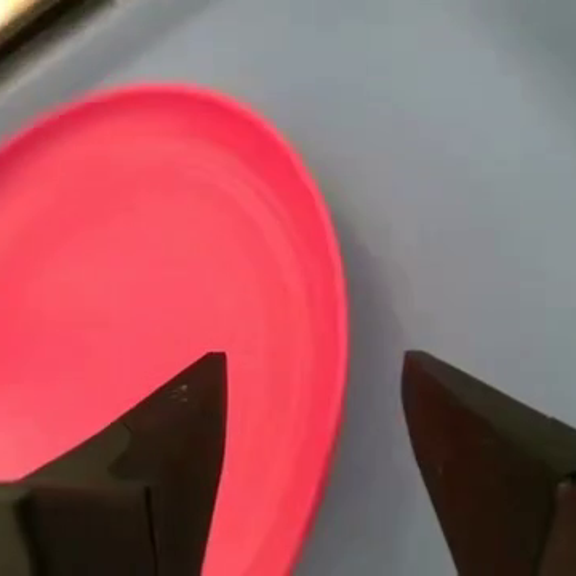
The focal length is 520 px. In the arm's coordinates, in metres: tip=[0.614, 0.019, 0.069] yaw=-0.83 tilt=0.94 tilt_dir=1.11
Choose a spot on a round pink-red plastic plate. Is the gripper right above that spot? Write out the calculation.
Round pink-red plastic plate: pixel (127, 250)
Going straight down, the gripper lands at: (391, 442)
Error right in the picture: about -0.102 m
Error up in the picture: about 0.090 m
Picture right, in the arm's axes = (cos(yaw), sin(yaw)) = (cos(-0.83), sin(-0.83)) = (0.675, -0.738)
Picture up, in the arm's axes = (-sin(yaw), cos(yaw)) = (0.738, 0.675)
Move = error right * picture right + error up * picture up = -0.102 * (0.675, -0.738) + 0.090 * (0.738, 0.675) = (-0.002, 0.136) m
New position = tip + move = (0.614, 0.019) + (-0.002, 0.136) = (0.612, 0.155) m
Length of the move = sqrt((-0.002)^2 + 0.136^2) = 0.136 m
Lined up (within 0.02 m)? 0.136 >= 0.02, so no
